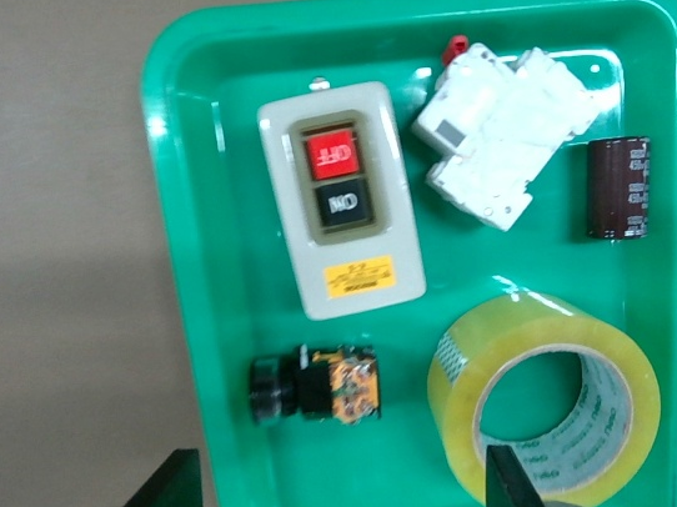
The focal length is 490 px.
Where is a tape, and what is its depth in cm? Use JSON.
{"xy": [592, 452], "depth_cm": 25.8}
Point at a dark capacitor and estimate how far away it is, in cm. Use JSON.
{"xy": [620, 159], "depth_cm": 23.8}
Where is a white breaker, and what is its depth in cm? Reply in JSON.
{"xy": [499, 119], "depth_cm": 22.1}
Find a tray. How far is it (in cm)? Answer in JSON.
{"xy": [315, 493], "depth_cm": 28.8}
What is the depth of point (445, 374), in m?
0.249
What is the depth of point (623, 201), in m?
0.241
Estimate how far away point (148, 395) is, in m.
0.268
